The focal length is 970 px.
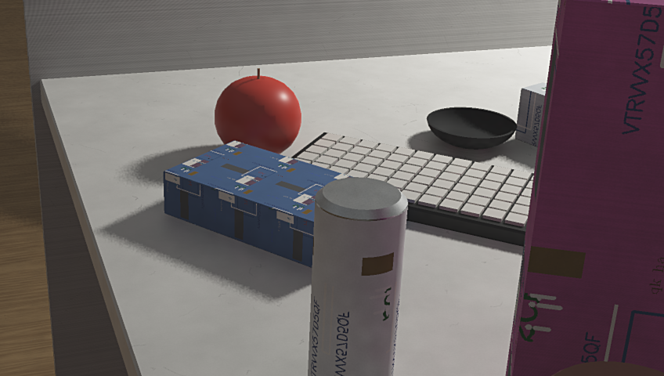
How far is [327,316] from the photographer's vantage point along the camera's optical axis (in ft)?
1.83

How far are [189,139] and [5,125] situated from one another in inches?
78.87

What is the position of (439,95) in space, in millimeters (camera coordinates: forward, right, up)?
(1146, 128, 110)

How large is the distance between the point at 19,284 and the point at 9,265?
0.09 metres

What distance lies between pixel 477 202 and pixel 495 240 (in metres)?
0.04

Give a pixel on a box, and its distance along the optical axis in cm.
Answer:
[250, 197], 76.2 cm

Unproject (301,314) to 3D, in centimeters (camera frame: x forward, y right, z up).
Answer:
(68.1, -2.1, -8.9)

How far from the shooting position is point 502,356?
25.35 inches

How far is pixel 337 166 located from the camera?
89.0cm

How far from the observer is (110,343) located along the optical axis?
130.9cm

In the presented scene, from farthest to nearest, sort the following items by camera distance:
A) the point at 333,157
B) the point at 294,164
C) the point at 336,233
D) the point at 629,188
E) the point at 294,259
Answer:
1. the point at 333,157
2. the point at 294,164
3. the point at 294,259
4. the point at 336,233
5. the point at 629,188

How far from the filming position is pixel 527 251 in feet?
1.55

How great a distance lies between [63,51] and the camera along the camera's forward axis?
113.0cm

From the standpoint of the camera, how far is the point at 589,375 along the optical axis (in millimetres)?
401

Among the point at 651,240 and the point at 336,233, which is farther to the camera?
the point at 336,233

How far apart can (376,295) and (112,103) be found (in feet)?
1.98

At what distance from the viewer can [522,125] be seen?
1.01 meters

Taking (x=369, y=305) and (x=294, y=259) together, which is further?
(x=294, y=259)
